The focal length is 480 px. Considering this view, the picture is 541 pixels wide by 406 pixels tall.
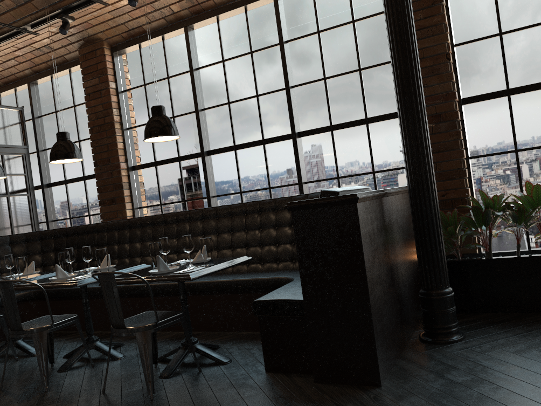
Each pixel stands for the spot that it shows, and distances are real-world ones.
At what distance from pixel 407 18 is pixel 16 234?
17.7 ft

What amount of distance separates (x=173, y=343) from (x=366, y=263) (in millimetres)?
2348

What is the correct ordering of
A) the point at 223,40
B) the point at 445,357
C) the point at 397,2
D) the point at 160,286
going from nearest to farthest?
1. the point at 445,357
2. the point at 397,2
3. the point at 160,286
4. the point at 223,40

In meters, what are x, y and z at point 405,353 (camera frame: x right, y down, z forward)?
(0.94, 1.05, 3.32)

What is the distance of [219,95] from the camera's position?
5757 millimetres

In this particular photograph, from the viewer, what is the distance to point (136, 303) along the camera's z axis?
16.6ft

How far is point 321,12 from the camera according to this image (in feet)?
16.8

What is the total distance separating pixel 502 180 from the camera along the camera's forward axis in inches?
174

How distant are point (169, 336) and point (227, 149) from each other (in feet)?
7.44

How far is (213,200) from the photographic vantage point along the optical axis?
231 inches

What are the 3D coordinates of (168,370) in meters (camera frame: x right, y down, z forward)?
(-0.75, 1.24, 3.54)

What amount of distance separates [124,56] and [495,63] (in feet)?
14.9

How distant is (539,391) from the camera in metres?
2.50

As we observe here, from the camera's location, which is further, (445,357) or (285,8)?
(285,8)

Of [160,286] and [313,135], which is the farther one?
[313,135]

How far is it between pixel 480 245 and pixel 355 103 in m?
1.90

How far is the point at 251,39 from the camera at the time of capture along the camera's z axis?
5.51m

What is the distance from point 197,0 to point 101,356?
398cm

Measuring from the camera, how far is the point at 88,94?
21.2 feet

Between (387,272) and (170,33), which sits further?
(170,33)

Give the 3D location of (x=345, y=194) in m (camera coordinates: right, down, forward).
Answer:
(0.49, -0.06, 3.14)

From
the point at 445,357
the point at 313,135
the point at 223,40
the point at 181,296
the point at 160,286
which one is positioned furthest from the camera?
the point at 223,40

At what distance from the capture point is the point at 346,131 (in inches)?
200
